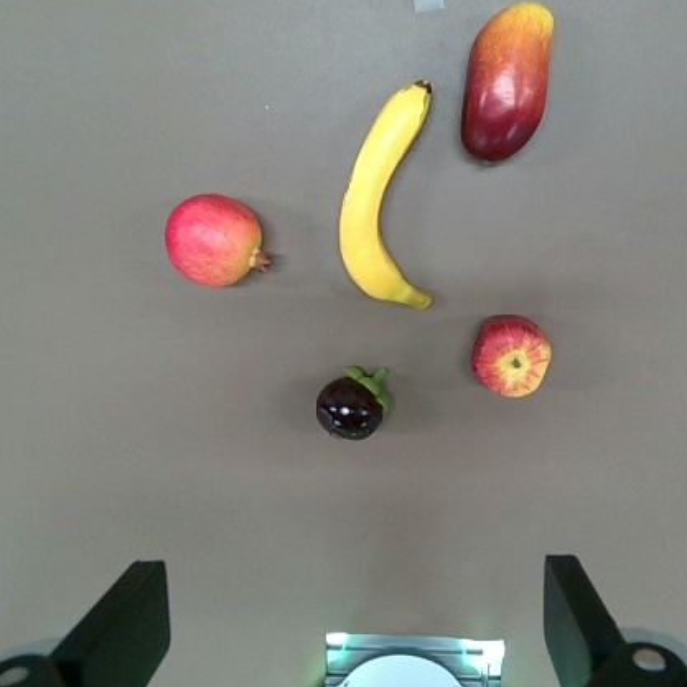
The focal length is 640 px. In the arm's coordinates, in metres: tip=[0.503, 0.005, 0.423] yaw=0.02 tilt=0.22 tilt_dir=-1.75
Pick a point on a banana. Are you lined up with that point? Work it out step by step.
Banana: at (371, 267)
Going straight down, the gripper lands at: (408, 256)
Offset right in the image ≈ -0.031 m
Offset up in the image ≈ -0.002 m
Image right, in the arm's axes = (cos(yaw), sin(yaw)) = (cos(0.02), sin(0.02)) = (1.000, 0.020)
Image up, in the arm's axes = (-sin(yaw), cos(yaw)) = (-0.020, 1.000)
Move = offset right × image right + offset up × image up = -0.031 × (1.000, 0.020) + (-0.002) × (-0.020, 1.000) = (-0.031, -0.003) m
Goal = tip + move = (0.503, 0.005) + (-0.031, -0.003) = (0.472, 0.002) m
Length of the move = √((-0.031)² + (-0.003)²) = 0.031 m
Lined up (within 0.02 m)? 0.031 ≥ 0.02, so no
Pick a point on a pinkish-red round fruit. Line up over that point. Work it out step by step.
Pinkish-red round fruit: at (214, 234)
Going straight down, the gripper lands at: (408, 256)
Offset right in the image ≈ -0.153 m
Offset up in the image ≈ 0.032 m
Image right, in the arm's axes = (cos(yaw), sin(yaw)) = (cos(0.02), sin(0.02)) = (1.000, 0.020)
Image up, in the arm's axes = (-sin(yaw), cos(yaw)) = (-0.020, 1.000)
Move = offset right × image right + offset up × image up = -0.153 × (1.000, 0.020) + 0.032 × (-0.020, 1.000) = (-0.154, 0.029) m
Goal = tip + move = (0.503, 0.005) + (-0.154, 0.029) = (0.349, 0.034) m
Length of the move = √((-0.154)² + 0.029²) = 0.157 m
Lined up to begin with (within 0.02 m)? 0.157 ≥ 0.02, so no
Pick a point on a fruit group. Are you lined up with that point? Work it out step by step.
Fruit group: at (506, 78)
Going straight down, the gripper lands at: (408, 256)
Offset right in the image ≈ 0.077 m
Offset up in the image ≈ 0.145 m
Image right, in the arm's axes = (cos(yaw), sin(yaw)) = (cos(0.02), sin(0.02)) = (1.000, 0.020)
Image up, in the arm's axes = (-sin(yaw), cos(yaw)) = (-0.020, 1.000)
Move = offset right × image right + offset up × image up = 0.077 × (1.000, 0.020) + 0.145 × (-0.020, 1.000) = (0.074, 0.147) m
Goal = tip + move = (0.503, 0.005) + (0.074, 0.147) = (0.577, 0.152) m
Length of the move = √(0.074² + 0.147²) = 0.165 m
Lined up (within 0.02 m)? 0.165 ≥ 0.02, so no
